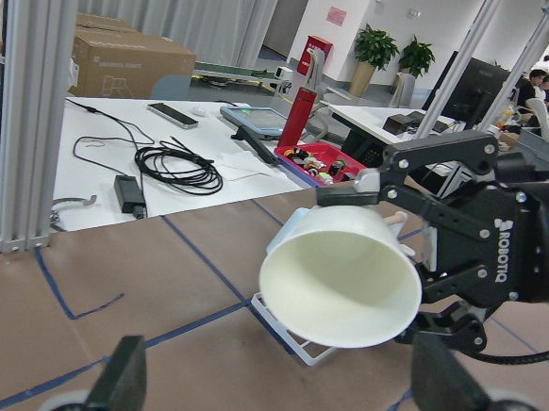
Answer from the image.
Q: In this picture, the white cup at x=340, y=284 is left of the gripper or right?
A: Right.
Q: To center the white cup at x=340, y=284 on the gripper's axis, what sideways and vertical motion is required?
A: Right: 4.9 centimeters, down: 2.5 centimeters.
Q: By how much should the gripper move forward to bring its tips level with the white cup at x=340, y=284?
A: 13.8 centimeters.
